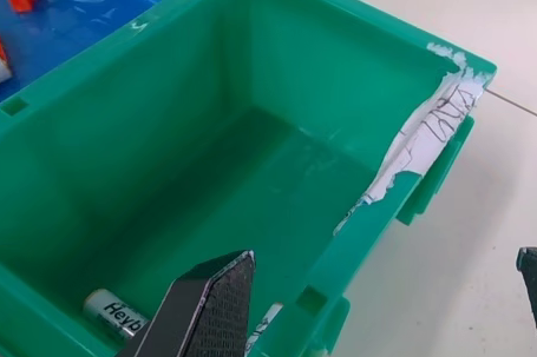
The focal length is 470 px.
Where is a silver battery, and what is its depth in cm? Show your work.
Pixel: (103, 306)
Edges: (106, 325), (123, 301)
Span in the image = √((123 − 106)² + (325 − 301)²) = 29 px
Physical span ≈ 1.2 cm
Depth = focal length × physical span / span in the image = 470 × 1.2 / 29 = 19.4 cm
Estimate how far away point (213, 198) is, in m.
0.235
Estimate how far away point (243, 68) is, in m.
0.245
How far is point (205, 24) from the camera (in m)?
0.203
